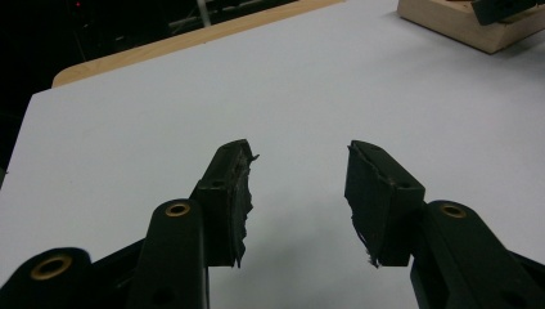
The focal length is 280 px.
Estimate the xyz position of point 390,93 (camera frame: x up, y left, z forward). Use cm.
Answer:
(5.4, -10.3, 24.3)

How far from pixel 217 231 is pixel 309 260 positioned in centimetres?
9.2

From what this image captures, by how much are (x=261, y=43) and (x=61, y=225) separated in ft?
0.871

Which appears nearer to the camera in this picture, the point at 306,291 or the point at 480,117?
the point at 306,291

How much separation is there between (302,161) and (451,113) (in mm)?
126

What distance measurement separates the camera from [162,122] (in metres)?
0.252

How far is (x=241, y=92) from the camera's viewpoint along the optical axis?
269 millimetres

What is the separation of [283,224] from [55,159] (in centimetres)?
20.6

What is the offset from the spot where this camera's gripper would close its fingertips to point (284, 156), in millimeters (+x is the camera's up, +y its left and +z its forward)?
(1, 1, 97)

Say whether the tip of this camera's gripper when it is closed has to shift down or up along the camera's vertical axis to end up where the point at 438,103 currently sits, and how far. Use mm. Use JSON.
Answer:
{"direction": "up", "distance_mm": 44}

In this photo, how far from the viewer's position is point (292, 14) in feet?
1.383

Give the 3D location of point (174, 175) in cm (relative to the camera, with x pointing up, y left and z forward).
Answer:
(-1.6, 7.3, 20.8)

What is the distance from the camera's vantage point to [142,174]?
0.212 meters

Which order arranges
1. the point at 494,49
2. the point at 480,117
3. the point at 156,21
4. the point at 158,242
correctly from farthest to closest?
1. the point at 156,21
2. the point at 494,49
3. the point at 480,117
4. the point at 158,242

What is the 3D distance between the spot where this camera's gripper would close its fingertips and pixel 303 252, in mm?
71

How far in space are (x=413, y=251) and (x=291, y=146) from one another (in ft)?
0.473

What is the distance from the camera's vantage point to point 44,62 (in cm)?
104.9

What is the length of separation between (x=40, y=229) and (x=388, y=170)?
0.225m

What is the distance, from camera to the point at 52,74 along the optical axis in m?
1.080

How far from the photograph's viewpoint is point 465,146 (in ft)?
0.639

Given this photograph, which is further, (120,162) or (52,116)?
(52,116)

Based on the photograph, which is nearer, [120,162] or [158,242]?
[158,242]

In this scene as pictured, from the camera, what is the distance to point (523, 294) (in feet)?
0.157

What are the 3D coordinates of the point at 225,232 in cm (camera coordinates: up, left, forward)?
(-2.2, 1.3, 7.8)

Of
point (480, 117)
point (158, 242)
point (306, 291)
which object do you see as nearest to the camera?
point (158, 242)

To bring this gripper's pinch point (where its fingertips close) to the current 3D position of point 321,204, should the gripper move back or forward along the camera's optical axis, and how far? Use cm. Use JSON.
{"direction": "forward", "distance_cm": 6.6}

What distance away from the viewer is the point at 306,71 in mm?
281
